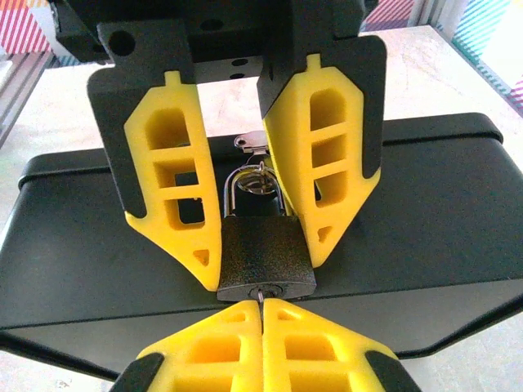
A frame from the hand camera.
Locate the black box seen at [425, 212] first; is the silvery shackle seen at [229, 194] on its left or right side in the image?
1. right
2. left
2. left
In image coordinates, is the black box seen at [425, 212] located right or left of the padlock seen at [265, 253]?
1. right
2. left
1. right
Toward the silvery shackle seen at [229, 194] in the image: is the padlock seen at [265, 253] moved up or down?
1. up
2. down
1. up
